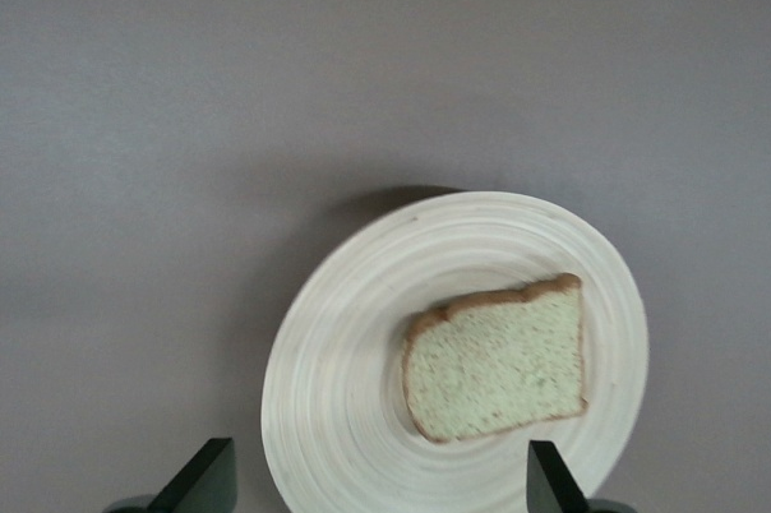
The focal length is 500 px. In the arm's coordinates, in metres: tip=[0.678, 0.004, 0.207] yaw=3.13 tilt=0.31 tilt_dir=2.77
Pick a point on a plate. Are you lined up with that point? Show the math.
Plate: at (345, 430)
Going straight down, the gripper lands at: (321, 330)
Offset right in the image ≈ 0.015 m
Offset up in the image ≈ -0.083 m
Image right, in the arm's axes = (cos(yaw), sin(yaw)) = (cos(3.13), sin(3.13)) = (-1.000, 0.012)
Image up, in the arm's axes = (-sin(yaw), cos(yaw)) = (-0.012, -1.000)
Move = offset right * image right + offset up * image up = 0.015 * (-1.000, 0.012) + (-0.083) * (-0.012, -1.000) = (-0.014, 0.083) m
Target = tip + move = (0.678, 0.004) + (-0.014, 0.083) = (0.664, 0.087) m
Distance to move = sqrt((-0.014)^2 + 0.083^2) = 0.084 m
Lined up (within 0.02 m)? 0.084 >= 0.02, so no
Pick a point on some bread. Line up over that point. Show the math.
Bread: at (497, 360)
Going straight down, the gripper lands at: (321, 330)
Offset right in the image ≈ 0.127 m
Offset up in the image ≈ -0.037 m
Image right, in the arm's axes = (cos(yaw), sin(yaw)) = (cos(3.13), sin(3.13)) = (-1.000, 0.012)
Image up, in the arm's axes = (-sin(yaw), cos(yaw)) = (-0.012, -1.000)
Move = offset right * image right + offset up * image up = 0.127 * (-1.000, 0.012) + (-0.037) * (-0.012, -1.000) = (-0.127, 0.039) m
Target = tip + move = (0.678, 0.004) + (-0.127, 0.039) = (0.551, 0.043) m
Distance to move = sqrt((-0.127)^2 + 0.039^2) = 0.133 m
Lined up before moving (within 0.02 m)? 0.133 >= 0.02, so no
